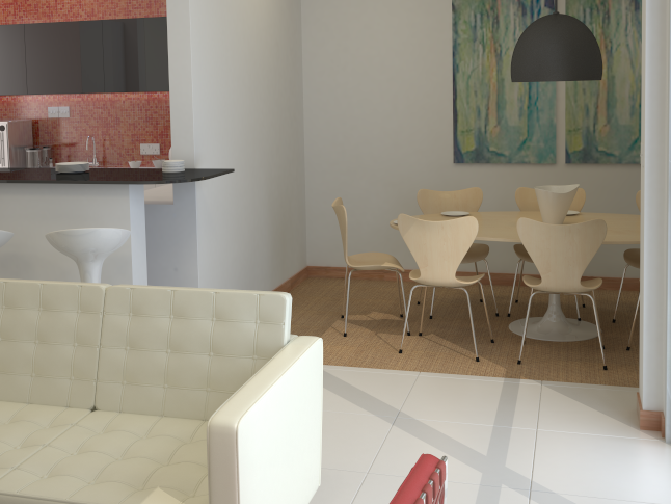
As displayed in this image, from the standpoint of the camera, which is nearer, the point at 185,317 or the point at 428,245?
the point at 185,317

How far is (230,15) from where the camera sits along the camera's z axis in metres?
6.25

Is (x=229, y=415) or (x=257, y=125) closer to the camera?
(x=229, y=415)

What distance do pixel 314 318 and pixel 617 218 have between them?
2284 mm

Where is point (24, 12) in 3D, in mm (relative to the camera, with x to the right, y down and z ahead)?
(-3012, -2304, 8574)

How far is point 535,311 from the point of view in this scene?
277 inches

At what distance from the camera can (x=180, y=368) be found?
3.64 metres

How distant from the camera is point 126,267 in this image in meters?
5.30

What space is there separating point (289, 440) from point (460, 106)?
16.3 ft

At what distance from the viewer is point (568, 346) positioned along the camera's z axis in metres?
6.14

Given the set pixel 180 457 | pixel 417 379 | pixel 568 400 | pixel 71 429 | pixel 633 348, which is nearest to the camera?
pixel 180 457

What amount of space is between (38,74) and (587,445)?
5982 millimetres

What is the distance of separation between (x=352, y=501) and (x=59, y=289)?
1507 mm

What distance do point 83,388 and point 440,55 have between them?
4.91m

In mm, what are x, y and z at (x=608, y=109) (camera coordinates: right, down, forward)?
(2179, -1143, 7435)

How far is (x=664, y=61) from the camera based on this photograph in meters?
4.38

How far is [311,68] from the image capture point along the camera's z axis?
26.2ft

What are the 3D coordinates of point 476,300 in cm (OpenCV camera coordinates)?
(110, 38, 739)

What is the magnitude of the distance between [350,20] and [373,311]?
2.55 m

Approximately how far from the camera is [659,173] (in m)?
4.48

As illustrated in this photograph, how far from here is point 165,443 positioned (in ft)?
11.1

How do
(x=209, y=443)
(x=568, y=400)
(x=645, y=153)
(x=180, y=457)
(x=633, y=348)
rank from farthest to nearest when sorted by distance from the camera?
1. (x=633, y=348)
2. (x=568, y=400)
3. (x=645, y=153)
4. (x=180, y=457)
5. (x=209, y=443)

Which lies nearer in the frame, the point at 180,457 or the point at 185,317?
the point at 180,457
